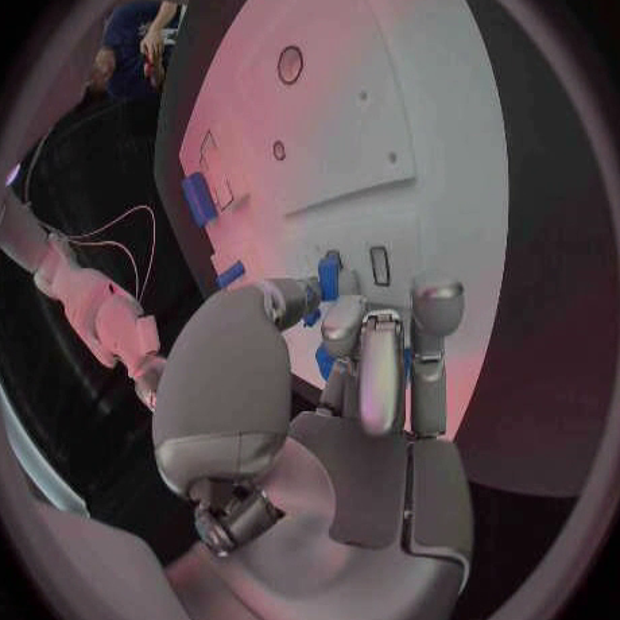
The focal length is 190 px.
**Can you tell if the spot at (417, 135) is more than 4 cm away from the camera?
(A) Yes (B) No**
A

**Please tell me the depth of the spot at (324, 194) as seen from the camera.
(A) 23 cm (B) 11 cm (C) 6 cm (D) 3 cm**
B

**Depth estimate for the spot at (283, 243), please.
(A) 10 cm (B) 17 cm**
B

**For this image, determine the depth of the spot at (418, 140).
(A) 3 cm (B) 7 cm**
B

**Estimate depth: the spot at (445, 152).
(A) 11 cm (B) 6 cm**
B

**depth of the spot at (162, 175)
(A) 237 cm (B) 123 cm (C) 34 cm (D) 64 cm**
C

